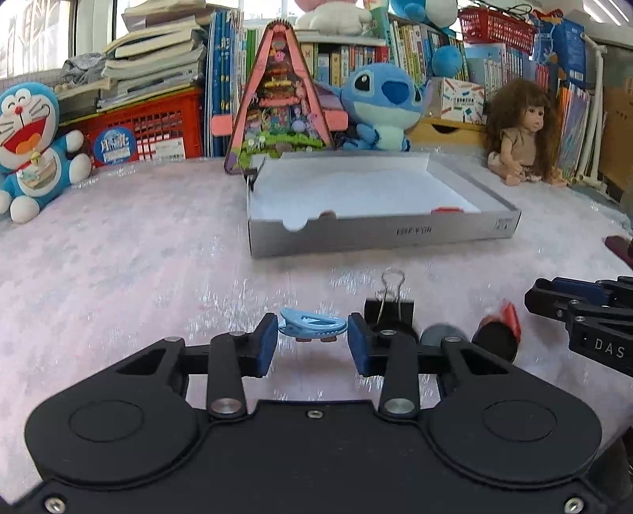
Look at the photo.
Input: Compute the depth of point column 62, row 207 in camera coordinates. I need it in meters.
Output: approx. 0.348 m
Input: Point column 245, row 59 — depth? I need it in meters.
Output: approx. 0.453 m
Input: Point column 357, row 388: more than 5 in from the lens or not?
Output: yep
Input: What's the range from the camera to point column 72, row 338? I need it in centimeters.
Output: approx. 15.6 cm
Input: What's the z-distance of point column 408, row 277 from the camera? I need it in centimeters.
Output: approx. 23.3 cm
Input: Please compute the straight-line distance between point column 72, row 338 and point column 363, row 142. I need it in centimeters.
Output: approx. 46.5 cm
